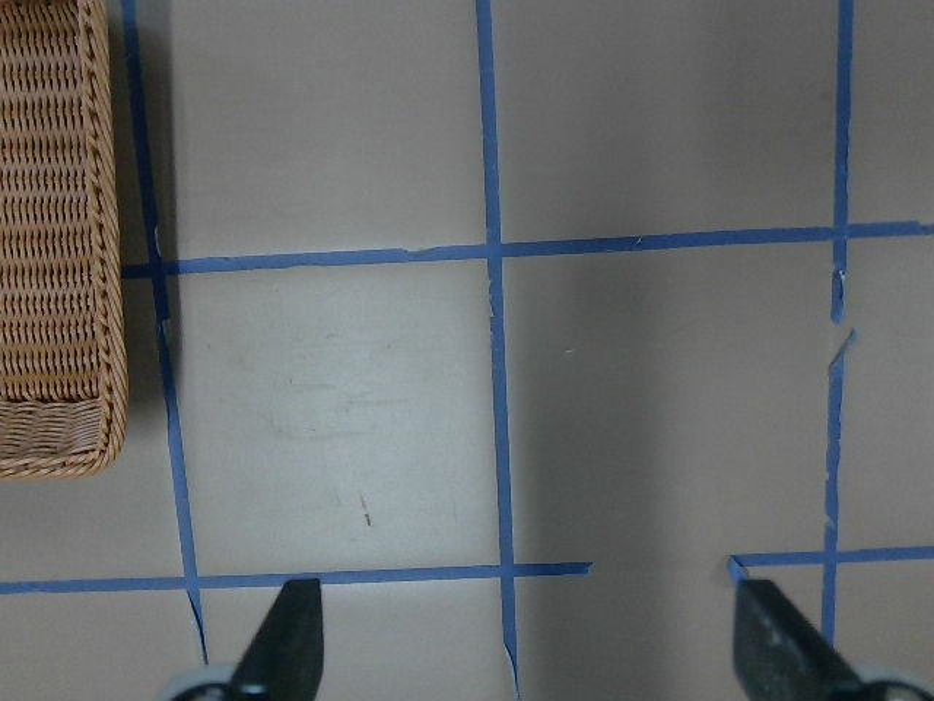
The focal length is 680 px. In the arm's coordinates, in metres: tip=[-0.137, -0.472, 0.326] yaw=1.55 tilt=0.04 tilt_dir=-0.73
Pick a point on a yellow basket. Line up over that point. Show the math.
Yellow basket: pixel (63, 357)
Where the gripper would land: (499, 371)
Offset right in the image ~ -0.307 m
Offset up in the image ~ 0.015 m
Image right, in the arm's axes = (cos(yaw), sin(yaw)) = (cos(1.55), sin(1.55)) = (0.021, 1.000)
Image up, in the arm's axes = (-sin(yaw), cos(yaw)) = (-1.000, 0.021)
Move = offset right * image right + offset up * image up = -0.307 * (0.021, 1.000) + 0.015 * (-1.000, 0.021) = (-0.021, -0.307) m
Goal = tip + move = (-0.137, -0.472) + (-0.021, -0.307) = (-0.158, -0.779) m
Distance to move = sqrt((-0.021)**2 + (-0.307)**2) = 0.308 m
Lined up to begin with (within 0.02 m)? 0.308 >= 0.02, so no
